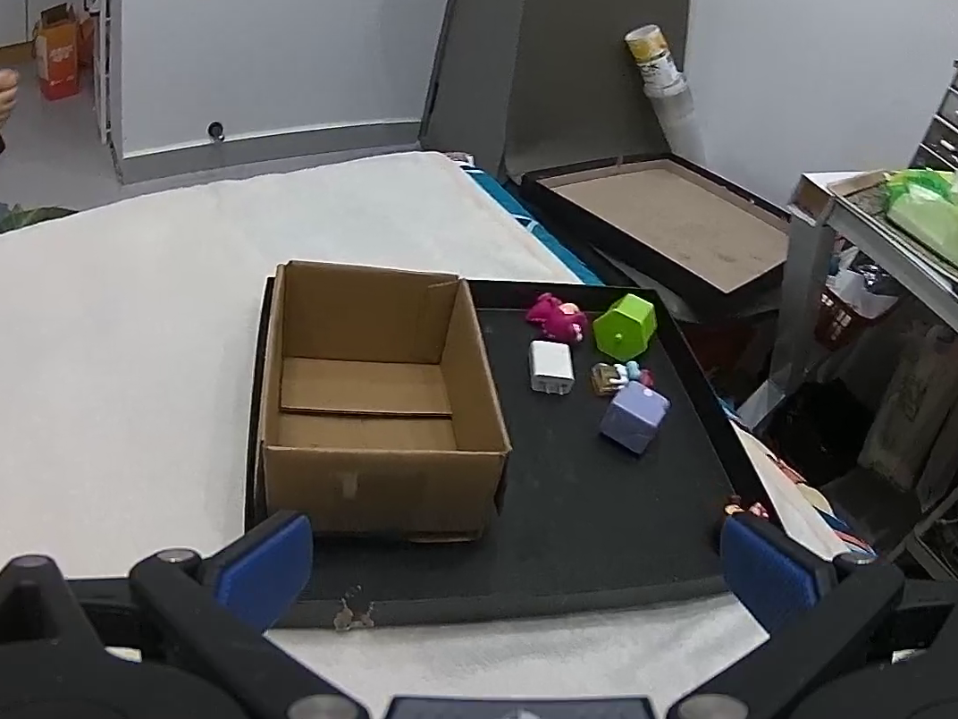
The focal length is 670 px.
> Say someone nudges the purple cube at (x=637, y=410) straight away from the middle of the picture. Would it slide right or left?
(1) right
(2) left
1
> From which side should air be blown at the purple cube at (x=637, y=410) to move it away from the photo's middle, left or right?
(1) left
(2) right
1
